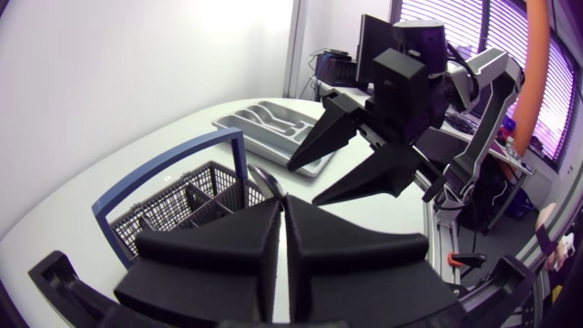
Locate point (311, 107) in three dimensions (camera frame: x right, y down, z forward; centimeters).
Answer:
(14.0, -20.0, 97.6)

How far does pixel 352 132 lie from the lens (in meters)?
0.21

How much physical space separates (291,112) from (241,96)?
0.43m

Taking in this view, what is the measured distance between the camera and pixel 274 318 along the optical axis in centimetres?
22.9

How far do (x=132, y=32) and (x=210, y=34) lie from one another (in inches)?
14.12

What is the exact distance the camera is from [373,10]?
1669mm

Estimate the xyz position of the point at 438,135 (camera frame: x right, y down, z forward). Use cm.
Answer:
(170.8, -14.6, 179.7)

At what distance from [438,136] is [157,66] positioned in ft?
8.12

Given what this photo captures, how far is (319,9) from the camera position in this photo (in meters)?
1.55

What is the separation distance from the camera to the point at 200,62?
750 mm

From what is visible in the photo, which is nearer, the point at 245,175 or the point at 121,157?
the point at 245,175

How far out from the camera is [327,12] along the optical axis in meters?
1.74

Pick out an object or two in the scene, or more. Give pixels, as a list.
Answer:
- grey drawer organizer [272,123]

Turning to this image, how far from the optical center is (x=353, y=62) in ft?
4.42

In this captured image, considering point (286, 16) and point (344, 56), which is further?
point (344, 56)

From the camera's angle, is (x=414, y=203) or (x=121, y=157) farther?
(x=121, y=157)

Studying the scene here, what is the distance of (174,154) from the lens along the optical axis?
0.19m

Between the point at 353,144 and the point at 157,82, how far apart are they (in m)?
0.73
